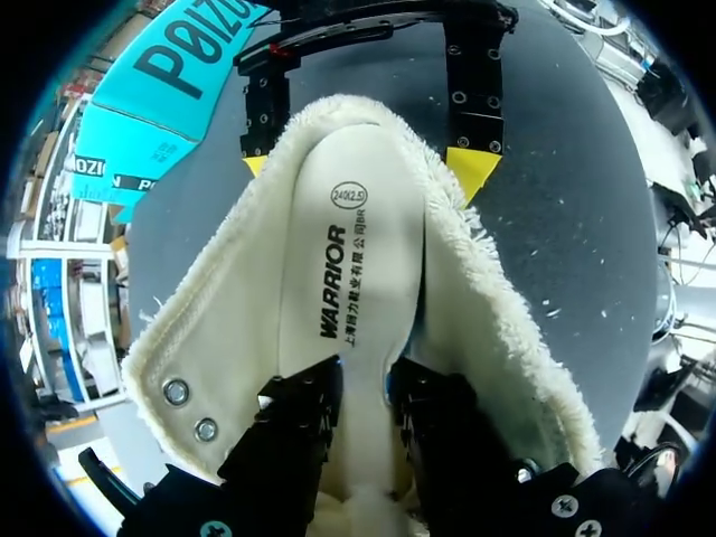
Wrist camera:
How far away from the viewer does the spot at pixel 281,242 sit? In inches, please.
3.9 inches
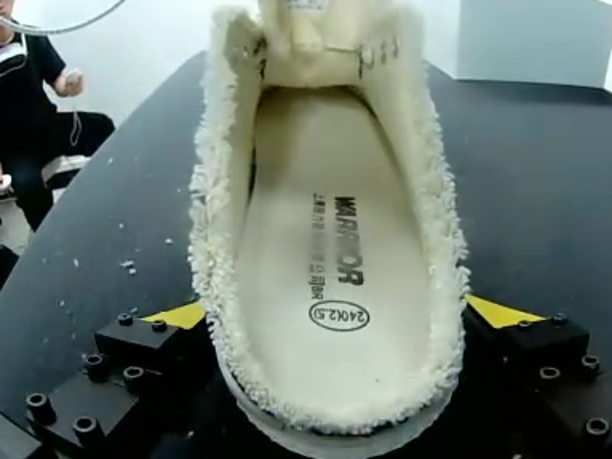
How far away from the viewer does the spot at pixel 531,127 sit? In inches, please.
9.5 inches
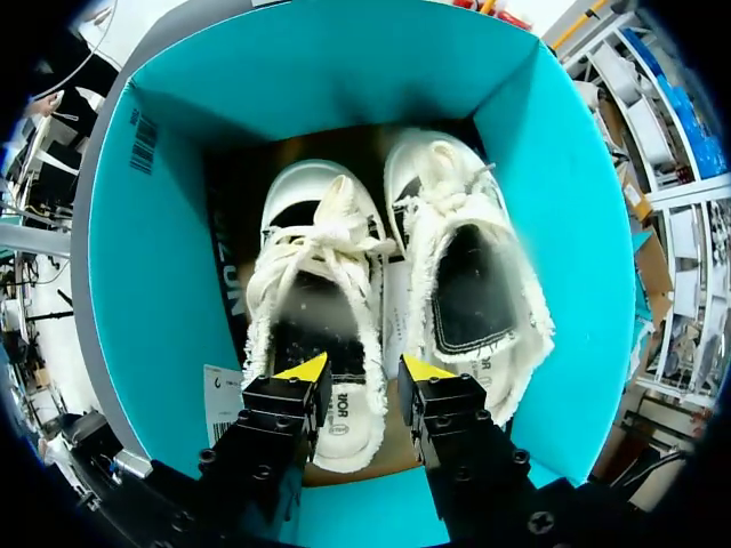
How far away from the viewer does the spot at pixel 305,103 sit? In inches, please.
6.1 inches
